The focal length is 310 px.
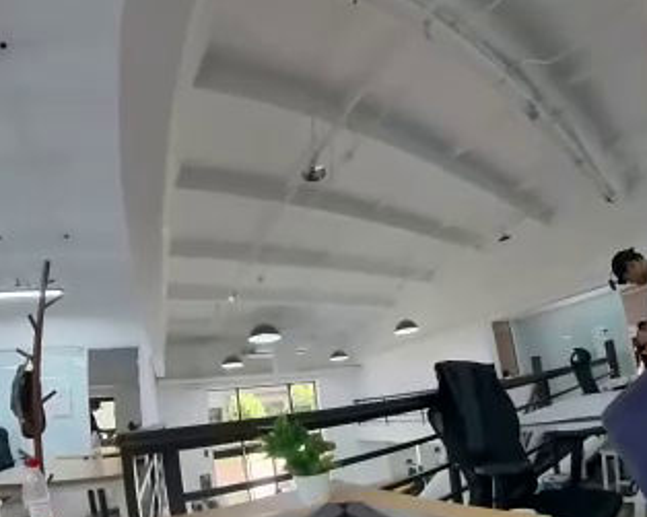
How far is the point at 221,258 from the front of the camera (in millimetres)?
4993

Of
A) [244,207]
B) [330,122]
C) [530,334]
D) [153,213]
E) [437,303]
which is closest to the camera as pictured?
[153,213]

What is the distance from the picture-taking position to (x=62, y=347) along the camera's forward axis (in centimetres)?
408.7

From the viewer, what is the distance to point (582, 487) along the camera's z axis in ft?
3.025

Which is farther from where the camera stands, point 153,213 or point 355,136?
point 355,136

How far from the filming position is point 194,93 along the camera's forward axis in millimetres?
2741

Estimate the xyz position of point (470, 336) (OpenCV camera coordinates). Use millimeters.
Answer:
(2966, 1453, 5716)

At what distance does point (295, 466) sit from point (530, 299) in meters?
5.899

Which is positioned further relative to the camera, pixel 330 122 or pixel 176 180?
pixel 176 180

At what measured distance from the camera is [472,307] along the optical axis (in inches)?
233.67

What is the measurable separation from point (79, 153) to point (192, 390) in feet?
14.821

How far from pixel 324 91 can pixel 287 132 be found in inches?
24.98

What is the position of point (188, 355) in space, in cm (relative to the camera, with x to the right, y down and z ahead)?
(-281.7, 186.9, 594.6)

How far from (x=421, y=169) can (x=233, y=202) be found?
8.106ft

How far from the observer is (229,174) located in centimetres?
390.0

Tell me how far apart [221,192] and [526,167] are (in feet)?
13.094

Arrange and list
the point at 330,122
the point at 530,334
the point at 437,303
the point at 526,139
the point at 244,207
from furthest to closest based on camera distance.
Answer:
the point at 437,303 > the point at 530,334 > the point at 244,207 > the point at 526,139 > the point at 330,122

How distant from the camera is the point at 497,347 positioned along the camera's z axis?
5416 millimetres

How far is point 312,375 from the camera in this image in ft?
19.771

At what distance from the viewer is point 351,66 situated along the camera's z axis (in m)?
2.719

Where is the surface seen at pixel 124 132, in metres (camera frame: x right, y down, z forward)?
(-0.803, -0.557, 1.206)

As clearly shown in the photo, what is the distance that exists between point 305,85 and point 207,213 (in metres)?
2.218

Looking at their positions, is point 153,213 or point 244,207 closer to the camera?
point 153,213
